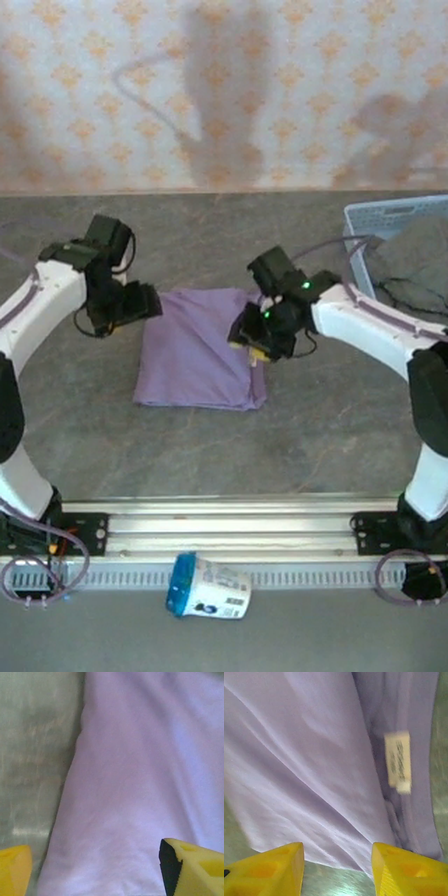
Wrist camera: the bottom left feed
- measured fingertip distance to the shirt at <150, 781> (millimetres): 124
